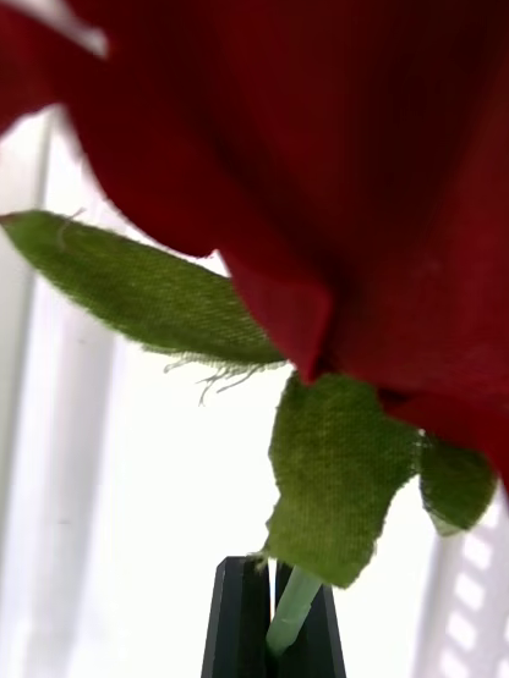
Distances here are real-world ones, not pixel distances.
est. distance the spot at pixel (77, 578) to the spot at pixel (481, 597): 22cm.
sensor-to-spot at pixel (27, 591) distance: 24cm.
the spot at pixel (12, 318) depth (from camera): 24cm.
